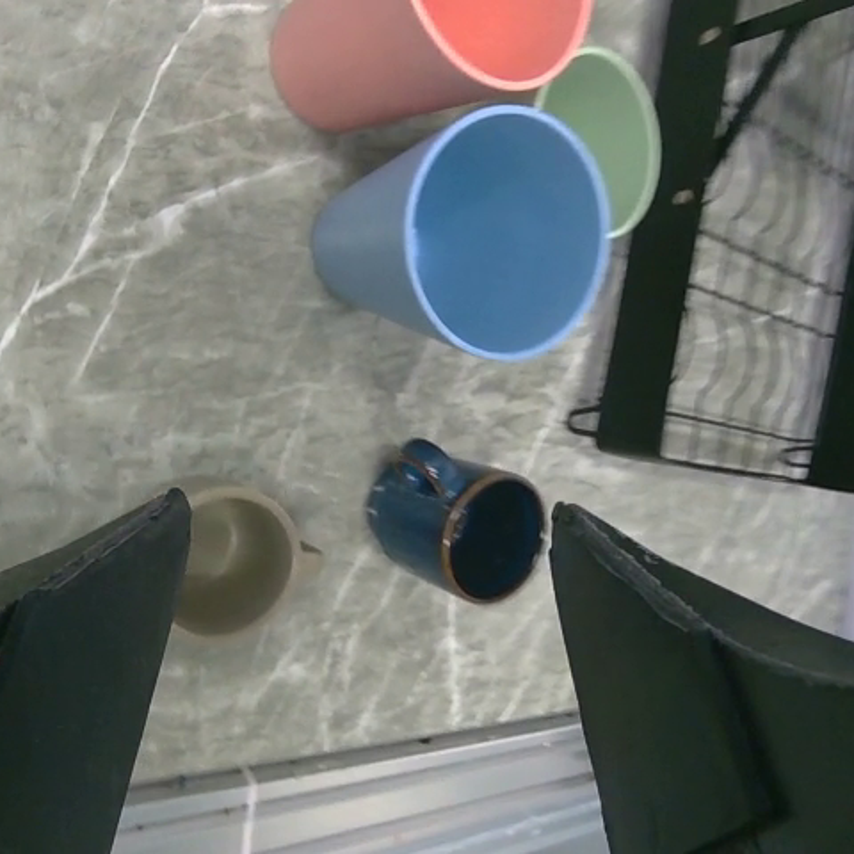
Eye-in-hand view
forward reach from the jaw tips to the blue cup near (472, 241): 0.17 metres
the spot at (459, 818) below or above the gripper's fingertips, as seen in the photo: below
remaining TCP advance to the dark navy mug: 0.11 metres
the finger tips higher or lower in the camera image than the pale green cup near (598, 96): lower
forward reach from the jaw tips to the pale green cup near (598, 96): 0.24 metres
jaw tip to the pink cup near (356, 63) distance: 0.20 metres
